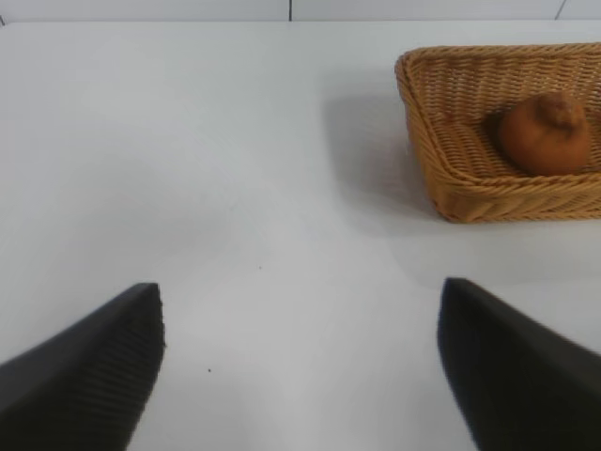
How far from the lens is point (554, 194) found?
0.386 metres

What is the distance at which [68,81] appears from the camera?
576mm

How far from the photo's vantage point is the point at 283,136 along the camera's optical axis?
0.537 metres

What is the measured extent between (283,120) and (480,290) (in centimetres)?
46.3

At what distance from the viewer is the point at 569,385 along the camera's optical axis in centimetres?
7.0

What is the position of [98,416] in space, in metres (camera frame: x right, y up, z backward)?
(-0.038, -0.037, -0.088)

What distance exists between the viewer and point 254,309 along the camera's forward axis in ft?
1.323

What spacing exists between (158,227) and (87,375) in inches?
14.98

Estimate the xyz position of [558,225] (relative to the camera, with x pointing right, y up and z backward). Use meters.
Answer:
(0.245, -0.013, -0.476)

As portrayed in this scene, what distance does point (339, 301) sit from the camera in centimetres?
41.2

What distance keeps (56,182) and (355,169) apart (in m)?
0.298

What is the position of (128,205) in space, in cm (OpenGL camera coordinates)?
(-17.0, 0.7, -46.5)

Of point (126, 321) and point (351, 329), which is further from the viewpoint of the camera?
point (351, 329)

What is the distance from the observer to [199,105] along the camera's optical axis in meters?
0.562

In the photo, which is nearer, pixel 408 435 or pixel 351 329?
pixel 408 435

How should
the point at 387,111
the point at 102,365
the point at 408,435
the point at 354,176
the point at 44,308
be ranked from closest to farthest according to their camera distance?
the point at 102,365, the point at 408,435, the point at 44,308, the point at 354,176, the point at 387,111

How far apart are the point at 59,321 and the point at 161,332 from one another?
0.315 meters

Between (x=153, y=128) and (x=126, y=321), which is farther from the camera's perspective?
(x=153, y=128)

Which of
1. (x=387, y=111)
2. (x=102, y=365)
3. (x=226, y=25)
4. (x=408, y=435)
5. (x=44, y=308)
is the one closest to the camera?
(x=102, y=365)

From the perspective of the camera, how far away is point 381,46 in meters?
0.658

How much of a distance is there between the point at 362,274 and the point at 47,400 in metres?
0.371

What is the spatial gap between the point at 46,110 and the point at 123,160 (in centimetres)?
12.3

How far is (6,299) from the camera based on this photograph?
1.308ft
